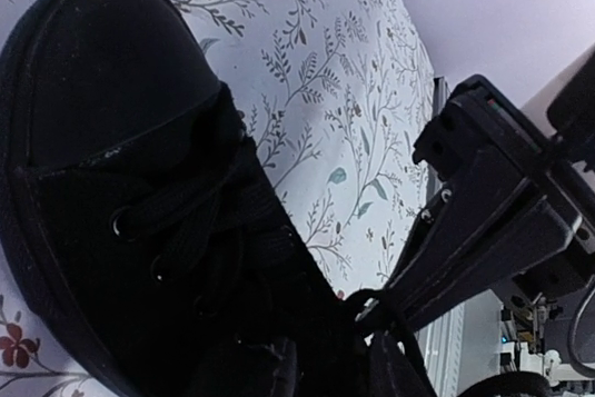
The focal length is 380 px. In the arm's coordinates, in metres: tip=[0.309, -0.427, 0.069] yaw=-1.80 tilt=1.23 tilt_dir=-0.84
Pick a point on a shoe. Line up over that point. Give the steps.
Shoe: at (154, 247)
Going straight down, the gripper lands at: (306, 348)
Offset right in the image ≈ -0.040 m
Offset up in the image ≈ 0.023 m
Image right, in the arm's axes = (cos(yaw), sin(yaw)) = (cos(-1.80), sin(-1.80)) = (-0.227, -0.974)
Image up, in the arm's axes = (-sin(yaw), cos(yaw)) = (0.974, -0.227)
Move = offset right · image right + offset up · image up = -0.040 · (-0.227, -0.974) + 0.023 · (0.974, -0.227) = (0.031, 0.034) m
Goal = tip + move = (0.309, -0.427) + (0.031, 0.034) = (0.340, -0.393) m
Length of the move = √(0.031² + 0.034²) = 0.046 m
Already lined up (within 0.02 m)? 0.046 ≥ 0.02, so no
